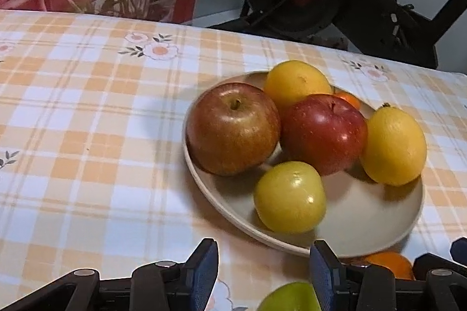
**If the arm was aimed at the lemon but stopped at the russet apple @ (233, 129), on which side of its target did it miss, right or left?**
left

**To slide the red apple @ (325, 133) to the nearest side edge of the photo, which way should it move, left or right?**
right

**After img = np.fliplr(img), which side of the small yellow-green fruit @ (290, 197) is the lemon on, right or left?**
left

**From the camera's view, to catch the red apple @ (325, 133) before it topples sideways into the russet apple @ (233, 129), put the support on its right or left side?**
left

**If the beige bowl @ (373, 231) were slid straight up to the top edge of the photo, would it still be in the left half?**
no

